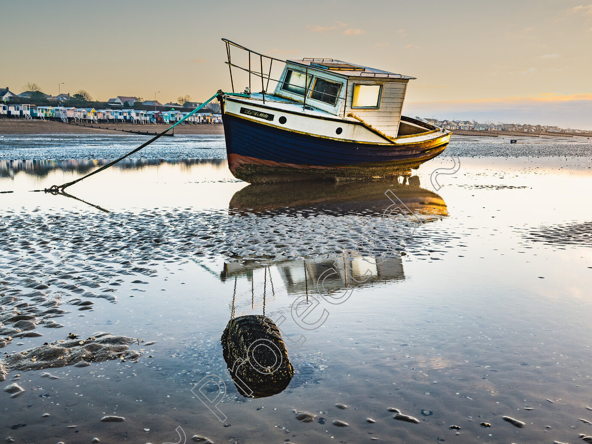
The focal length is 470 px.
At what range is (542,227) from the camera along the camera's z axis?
435 inches

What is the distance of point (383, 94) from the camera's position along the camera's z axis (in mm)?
19079

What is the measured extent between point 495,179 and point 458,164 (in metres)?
9.06

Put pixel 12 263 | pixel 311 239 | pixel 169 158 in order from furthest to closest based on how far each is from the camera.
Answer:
1. pixel 169 158
2. pixel 311 239
3. pixel 12 263

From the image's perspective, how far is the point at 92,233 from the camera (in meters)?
9.83

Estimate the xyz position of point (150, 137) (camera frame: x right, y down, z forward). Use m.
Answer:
(-19.35, -11.24, 62.63)

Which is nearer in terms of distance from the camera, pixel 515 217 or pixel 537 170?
pixel 515 217

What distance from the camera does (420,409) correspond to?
3.75 meters

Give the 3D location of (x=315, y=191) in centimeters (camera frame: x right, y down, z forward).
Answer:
(70, -111, 1695)

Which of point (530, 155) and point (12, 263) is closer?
point (12, 263)

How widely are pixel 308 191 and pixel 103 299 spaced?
11498 millimetres

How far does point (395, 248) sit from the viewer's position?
8945mm

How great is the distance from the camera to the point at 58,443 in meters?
3.34

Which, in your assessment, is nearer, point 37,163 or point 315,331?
point 315,331

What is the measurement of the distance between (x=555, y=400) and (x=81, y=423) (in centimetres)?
381

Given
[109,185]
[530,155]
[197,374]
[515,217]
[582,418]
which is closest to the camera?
[582,418]

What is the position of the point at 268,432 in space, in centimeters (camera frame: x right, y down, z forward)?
(-20, 155, 346)

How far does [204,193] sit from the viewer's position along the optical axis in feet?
52.6

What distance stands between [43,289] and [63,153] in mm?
29705

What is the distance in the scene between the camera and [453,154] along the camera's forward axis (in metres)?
39.4

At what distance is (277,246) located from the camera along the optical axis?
8.88 meters

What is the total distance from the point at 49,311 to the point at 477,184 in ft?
57.7

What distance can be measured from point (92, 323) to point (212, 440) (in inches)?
105
